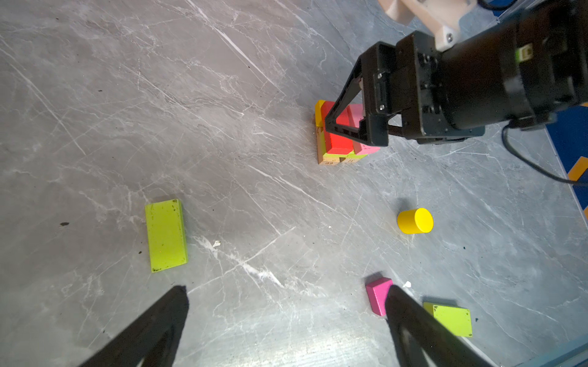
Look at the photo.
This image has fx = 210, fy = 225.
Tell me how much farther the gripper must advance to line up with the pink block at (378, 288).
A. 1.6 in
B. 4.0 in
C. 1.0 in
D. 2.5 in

B

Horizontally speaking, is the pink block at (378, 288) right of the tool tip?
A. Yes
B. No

A

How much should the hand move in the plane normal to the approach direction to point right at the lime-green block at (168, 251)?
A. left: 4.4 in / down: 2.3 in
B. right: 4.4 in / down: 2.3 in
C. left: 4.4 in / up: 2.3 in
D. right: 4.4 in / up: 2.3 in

A

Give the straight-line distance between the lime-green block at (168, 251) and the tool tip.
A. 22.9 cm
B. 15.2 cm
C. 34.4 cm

B

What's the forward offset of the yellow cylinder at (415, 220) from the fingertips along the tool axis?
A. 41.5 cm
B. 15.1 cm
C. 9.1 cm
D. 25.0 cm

B

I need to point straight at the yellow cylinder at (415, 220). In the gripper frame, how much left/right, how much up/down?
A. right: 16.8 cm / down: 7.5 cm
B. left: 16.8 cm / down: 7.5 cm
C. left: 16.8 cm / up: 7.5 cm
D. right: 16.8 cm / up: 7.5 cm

A

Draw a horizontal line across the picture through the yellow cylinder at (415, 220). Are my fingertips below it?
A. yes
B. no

A

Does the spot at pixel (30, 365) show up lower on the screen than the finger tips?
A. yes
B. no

A

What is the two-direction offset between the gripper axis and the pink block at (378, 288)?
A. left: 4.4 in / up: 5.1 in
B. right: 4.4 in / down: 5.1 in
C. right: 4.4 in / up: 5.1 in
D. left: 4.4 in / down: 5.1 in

B

